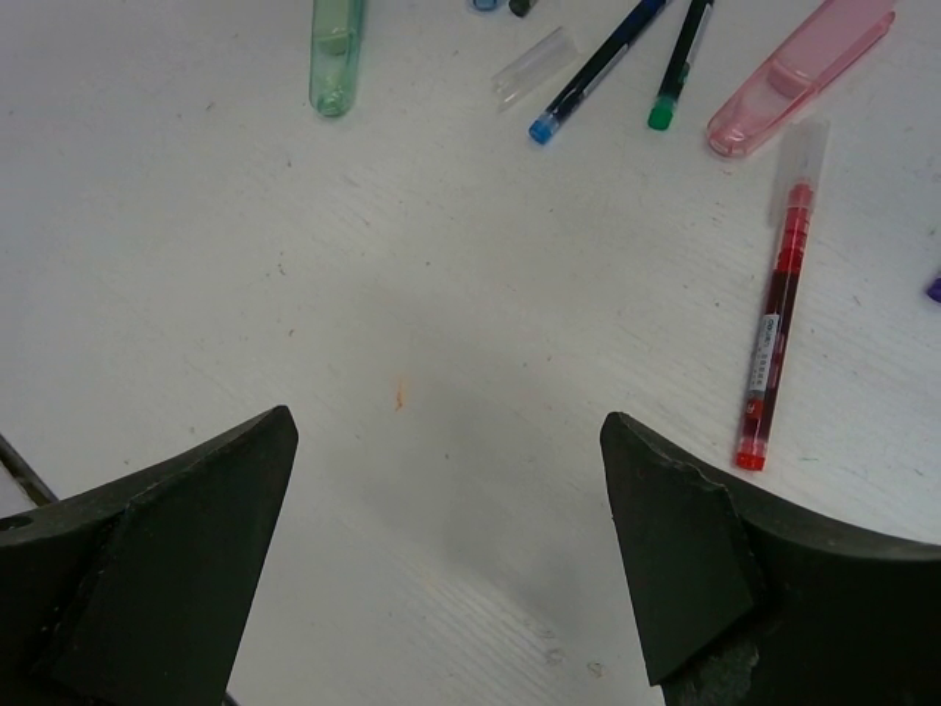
Estimate the left/right move needed to align the gripper with the red pen at x=775, y=331. Reply in plain English.
That's 5 in to the right.
Estimate the distance from the camera to the red pen at x=775, y=331. Reply in plain English.
Close to 8 in.
